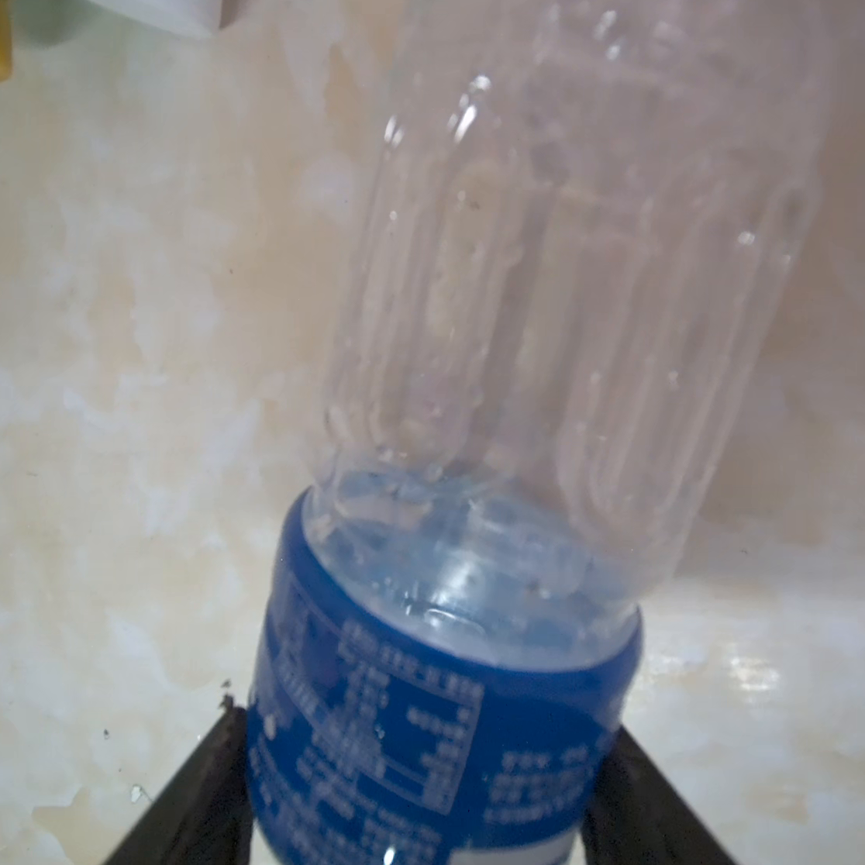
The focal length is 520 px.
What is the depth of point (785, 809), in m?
0.122
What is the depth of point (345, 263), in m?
0.123
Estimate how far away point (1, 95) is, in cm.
13.6
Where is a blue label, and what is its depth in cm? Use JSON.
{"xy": [422, 759], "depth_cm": 6.3}
